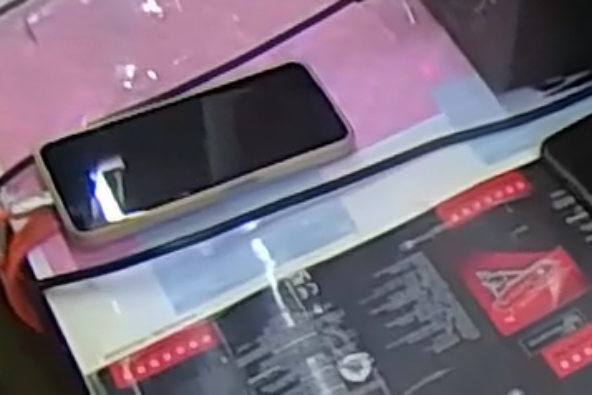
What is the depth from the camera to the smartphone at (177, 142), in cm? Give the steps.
Edges: (51, 198), (335, 105)
Actual size across the line of sight ~ 16.9 cm
Size in pixels = sqrt((335 - 51)**2 + (198 - 105)**2) = 299 px
Focal length ~ 1040 px
Depth = focal length * actual size / size in pixels = 1040 * 16.9 / 299 = 58.8 cm
